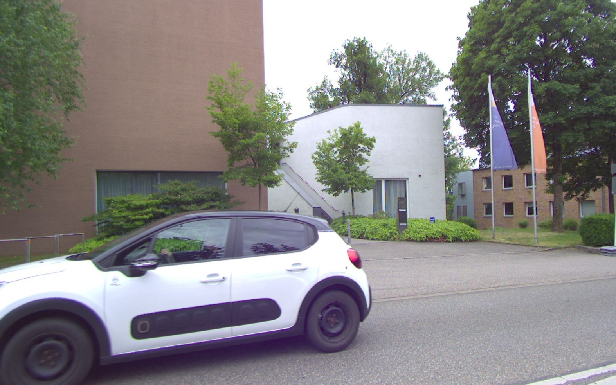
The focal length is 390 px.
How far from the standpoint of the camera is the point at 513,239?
16.3 metres

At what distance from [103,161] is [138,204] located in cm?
295

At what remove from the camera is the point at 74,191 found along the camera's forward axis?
13.8 metres

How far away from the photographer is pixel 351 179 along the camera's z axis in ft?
61.6

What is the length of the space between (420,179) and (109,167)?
655 inches

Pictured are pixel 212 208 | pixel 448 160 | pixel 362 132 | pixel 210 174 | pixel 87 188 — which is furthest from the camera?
pixel 448 160

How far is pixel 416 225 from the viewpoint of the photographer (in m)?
16.2

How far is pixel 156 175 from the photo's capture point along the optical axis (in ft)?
50.4

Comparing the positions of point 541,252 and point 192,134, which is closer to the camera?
point 541,252

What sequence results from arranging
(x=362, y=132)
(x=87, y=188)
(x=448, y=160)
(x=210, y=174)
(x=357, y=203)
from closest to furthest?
(x=87, y=188), (x=210, y=174), (x=362, y=132), (x=357, y=203), (x=448, y=160)

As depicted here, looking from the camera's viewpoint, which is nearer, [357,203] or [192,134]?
[192,134]

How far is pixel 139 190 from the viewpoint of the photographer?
49.4 feet

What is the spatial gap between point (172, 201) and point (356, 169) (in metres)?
9.82

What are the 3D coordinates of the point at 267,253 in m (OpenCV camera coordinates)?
(-0.45, 0.66, 4.33)

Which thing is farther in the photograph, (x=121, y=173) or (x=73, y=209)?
(x=121, y=173)

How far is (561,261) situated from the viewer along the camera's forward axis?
11.0 m

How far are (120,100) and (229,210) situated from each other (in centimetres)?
563

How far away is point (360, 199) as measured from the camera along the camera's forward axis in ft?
74.2

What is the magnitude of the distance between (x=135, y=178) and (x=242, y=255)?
12652mm

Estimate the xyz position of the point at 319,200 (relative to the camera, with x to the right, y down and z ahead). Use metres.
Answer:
(0.72, 0.46, 24.35)

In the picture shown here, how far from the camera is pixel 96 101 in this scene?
46.4 feet

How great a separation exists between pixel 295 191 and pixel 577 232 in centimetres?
1420

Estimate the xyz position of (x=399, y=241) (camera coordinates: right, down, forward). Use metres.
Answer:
(3.55, 1.83, 14.81)
